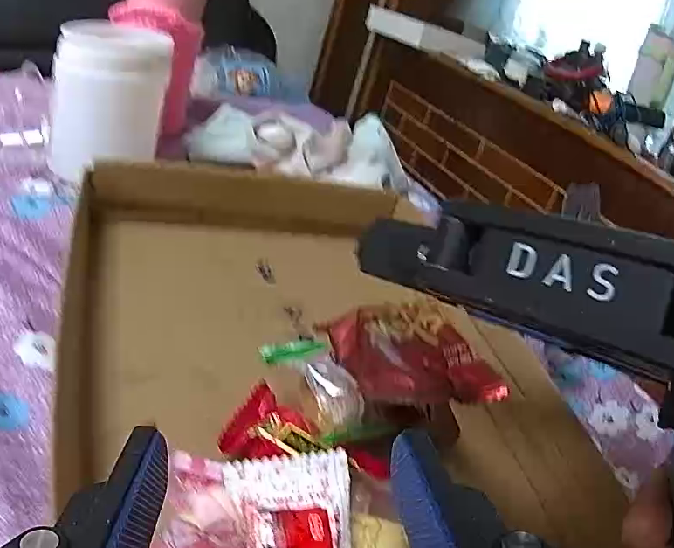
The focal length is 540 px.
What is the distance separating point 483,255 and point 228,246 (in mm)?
231

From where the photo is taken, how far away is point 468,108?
107.9 centimetres

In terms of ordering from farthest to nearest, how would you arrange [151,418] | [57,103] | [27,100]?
[27,100]
[57,103]
[151,418]

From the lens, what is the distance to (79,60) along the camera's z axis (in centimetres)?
30.1

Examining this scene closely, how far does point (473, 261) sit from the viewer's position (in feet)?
0.341

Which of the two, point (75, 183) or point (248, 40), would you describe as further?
point (248, 40)

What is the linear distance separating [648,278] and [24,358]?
225 mm

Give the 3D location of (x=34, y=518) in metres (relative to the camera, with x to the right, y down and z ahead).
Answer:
(-0.101, 0.083, 0.147)

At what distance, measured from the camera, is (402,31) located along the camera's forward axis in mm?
1181

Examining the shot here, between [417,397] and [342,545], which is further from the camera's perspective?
[417,397]

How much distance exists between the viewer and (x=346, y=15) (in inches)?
58.56

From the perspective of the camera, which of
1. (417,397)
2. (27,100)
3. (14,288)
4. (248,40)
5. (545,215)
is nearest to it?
(545,215)

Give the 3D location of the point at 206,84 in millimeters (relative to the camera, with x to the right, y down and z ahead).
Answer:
(-278, -419, 1103)

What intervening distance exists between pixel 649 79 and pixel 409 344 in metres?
1.031

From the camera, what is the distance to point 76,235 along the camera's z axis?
0.229 m

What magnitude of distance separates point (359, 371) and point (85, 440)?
4.11 inches

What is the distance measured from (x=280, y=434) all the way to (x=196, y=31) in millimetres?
370

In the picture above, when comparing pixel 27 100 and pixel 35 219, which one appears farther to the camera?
pixel 27 100

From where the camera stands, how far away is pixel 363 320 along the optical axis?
20.2 centimetres

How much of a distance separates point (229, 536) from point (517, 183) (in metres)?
0.951

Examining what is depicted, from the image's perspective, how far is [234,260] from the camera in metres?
0.302

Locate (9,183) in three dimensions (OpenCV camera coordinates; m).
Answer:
(-0.221, -0.064, 0.314)

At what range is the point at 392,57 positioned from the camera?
1.313 meters
